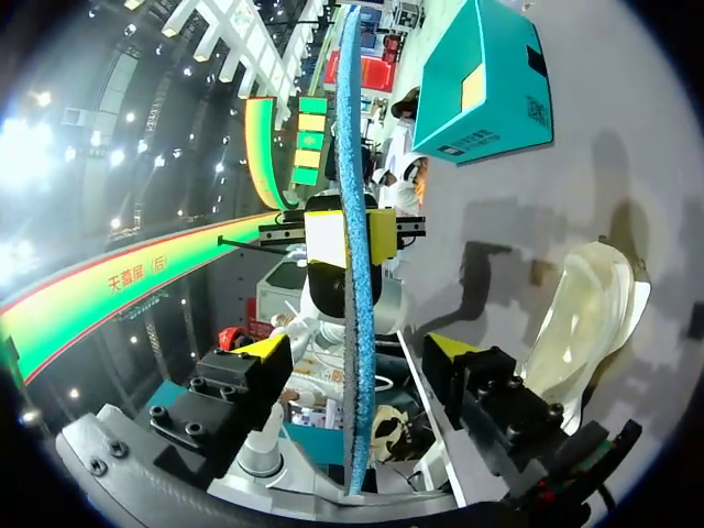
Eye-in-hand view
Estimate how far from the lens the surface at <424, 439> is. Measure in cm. 138.9 cm
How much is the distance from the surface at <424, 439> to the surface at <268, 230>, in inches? 80.6 in
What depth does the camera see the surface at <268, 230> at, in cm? 17.6 cm
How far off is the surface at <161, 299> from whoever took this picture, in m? 4.532 m
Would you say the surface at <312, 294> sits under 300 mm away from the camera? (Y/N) Y
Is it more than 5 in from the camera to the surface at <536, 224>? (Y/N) Y
